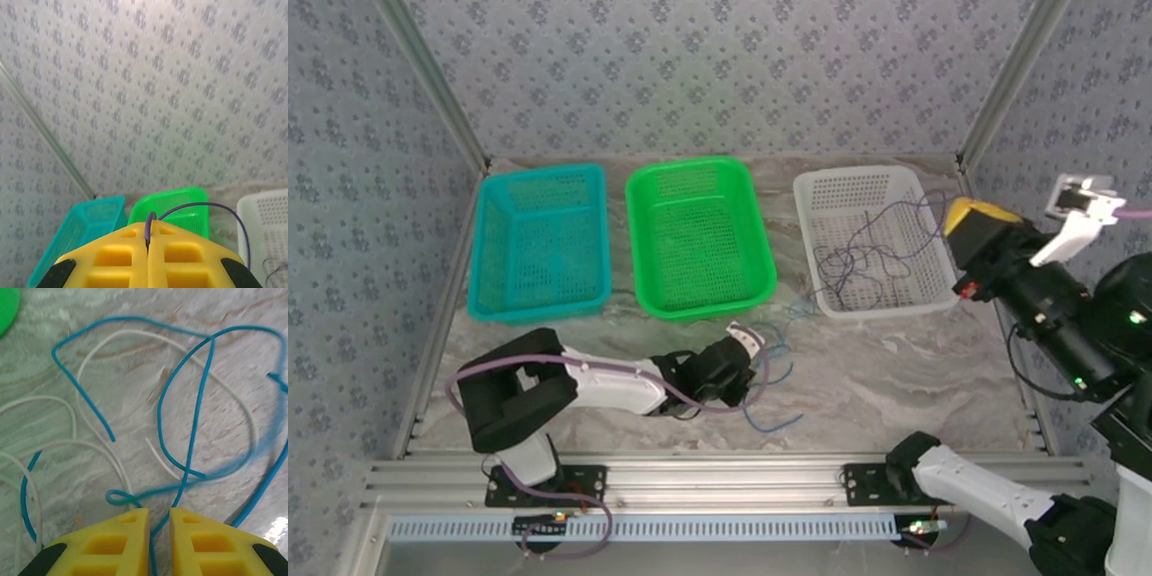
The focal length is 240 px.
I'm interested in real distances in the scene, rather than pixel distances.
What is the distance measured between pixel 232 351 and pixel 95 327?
7.9 centimetres

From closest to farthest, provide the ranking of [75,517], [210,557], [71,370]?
[210,557]
[75,517]
[71,370]

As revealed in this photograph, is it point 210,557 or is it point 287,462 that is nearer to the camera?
point 210,557

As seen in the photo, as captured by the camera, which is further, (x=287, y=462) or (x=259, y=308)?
(x=259, y=308)

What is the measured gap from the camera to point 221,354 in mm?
130

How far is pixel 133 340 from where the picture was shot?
0.133 m

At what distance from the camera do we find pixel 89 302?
0.140m

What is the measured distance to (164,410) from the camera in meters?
0.121

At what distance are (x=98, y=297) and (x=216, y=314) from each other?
0.072m

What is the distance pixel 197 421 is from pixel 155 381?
0.102 feet

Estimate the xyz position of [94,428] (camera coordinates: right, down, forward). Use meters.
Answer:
(-0.025, -0.002, 0.119)

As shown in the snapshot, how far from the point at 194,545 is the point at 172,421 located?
6.3 cm

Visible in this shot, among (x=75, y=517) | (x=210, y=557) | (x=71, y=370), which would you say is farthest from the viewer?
(x=71, y=370)

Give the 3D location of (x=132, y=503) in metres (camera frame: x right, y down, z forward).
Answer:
(-0.005, 0.033, 0.109)

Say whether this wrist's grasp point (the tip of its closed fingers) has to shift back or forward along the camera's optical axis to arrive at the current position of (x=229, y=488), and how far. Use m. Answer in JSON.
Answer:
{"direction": "forward", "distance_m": 0.017}

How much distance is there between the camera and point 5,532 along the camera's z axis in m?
0.106

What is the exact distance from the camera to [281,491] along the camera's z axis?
0.359 ft

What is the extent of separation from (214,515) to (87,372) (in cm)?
9.6

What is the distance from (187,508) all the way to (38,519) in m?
0.067

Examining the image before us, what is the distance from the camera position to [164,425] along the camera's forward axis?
0.119m

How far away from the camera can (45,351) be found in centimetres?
13.1

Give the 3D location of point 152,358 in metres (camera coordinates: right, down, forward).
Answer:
(0.005, -0.041, 0.130)

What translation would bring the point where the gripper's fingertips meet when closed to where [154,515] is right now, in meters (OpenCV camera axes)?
(-0.001, 0.003, 0.014)

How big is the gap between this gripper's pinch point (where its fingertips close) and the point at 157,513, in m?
0.015

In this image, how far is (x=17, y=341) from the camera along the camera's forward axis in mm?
133

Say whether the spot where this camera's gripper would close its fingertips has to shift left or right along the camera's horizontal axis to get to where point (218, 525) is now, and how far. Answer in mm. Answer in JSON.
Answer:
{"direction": "right", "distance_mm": 17}

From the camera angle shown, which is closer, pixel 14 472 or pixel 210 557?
pixel 210 557
